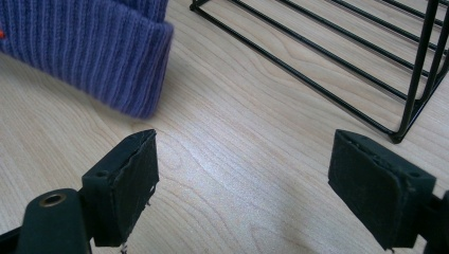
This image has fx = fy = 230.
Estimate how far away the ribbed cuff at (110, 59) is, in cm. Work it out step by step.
Actual span ~ 9.3 cm
Edges: (18, 59), (167, 59)
Span in pixels = 167 - 18 = 149 px
Depth = focal length * actual span / span in pixels = 230 * 9.3 / 149 = 14.4 cm
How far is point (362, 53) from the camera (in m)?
0.178
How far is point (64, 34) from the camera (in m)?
0.133
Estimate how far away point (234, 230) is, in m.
0.122
